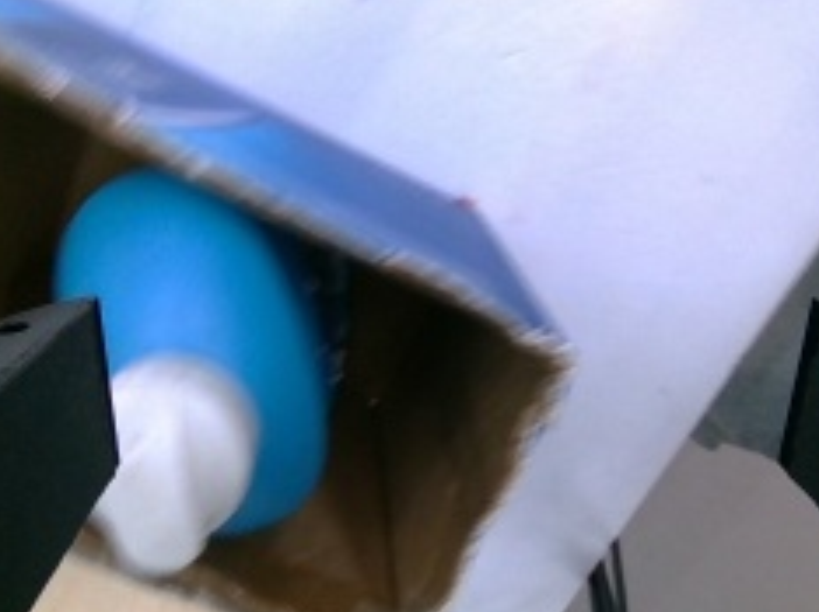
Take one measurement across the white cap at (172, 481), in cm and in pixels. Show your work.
Real size ≈ 3.9 cm
Opposite edges: (156, 574), (194, 357)
Apparent size = √((194 - 156)² + (574 - 357)²) = 220 px
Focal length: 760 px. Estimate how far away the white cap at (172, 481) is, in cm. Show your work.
Depth = focal length × real size / apparent size = 760 × 3.9 / 220 = 13.5 cm
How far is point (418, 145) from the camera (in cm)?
31.6
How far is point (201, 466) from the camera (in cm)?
13.1
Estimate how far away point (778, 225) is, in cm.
33.0
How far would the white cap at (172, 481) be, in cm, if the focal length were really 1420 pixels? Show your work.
Depth = focal length × real size / apparent size = 1420 × 3.9 / 220 = 25.2 cm
